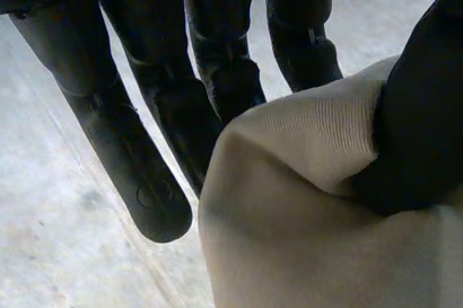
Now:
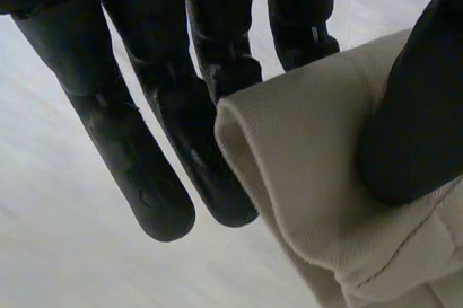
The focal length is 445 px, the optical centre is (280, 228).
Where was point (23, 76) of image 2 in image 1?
[81, 304]
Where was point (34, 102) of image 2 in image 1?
out of view
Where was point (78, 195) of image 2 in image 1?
out of view
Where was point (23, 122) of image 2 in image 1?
out of view
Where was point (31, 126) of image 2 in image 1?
out of view
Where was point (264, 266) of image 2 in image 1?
out of view
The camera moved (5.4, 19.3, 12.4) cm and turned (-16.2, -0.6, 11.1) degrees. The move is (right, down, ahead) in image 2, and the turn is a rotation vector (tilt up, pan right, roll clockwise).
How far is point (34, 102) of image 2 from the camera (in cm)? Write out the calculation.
Match in image 1: out of view, so can't triangulate
Estimated depth ≈ 60.7 cm
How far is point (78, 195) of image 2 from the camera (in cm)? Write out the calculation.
Match in image 1: out of view, so can't triangulate
Estimated depth ≈ 56.9 cm
